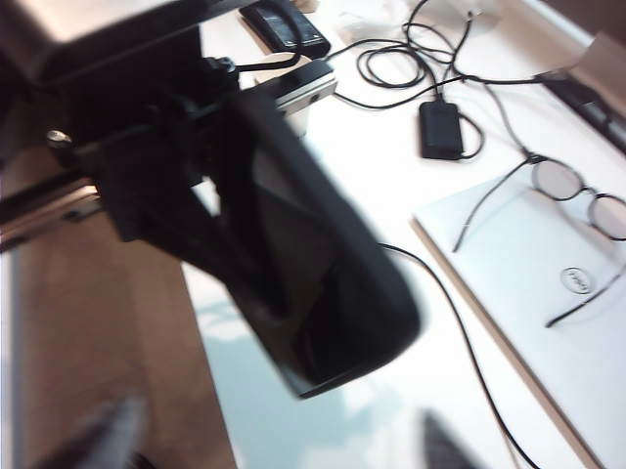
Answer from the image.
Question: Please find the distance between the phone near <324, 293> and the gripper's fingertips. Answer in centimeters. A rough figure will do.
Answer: ~5 cm

